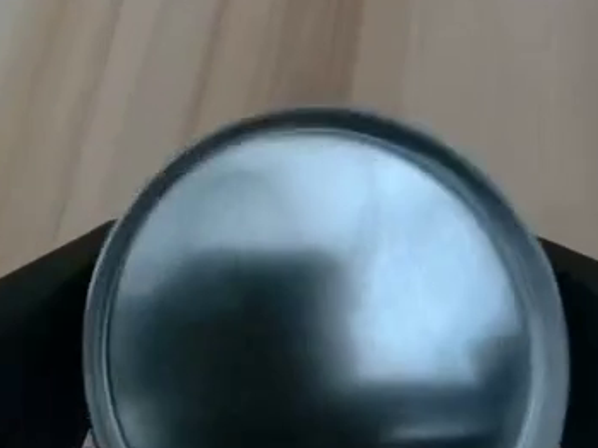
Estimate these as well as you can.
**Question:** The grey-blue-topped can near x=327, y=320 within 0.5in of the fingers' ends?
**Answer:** nope

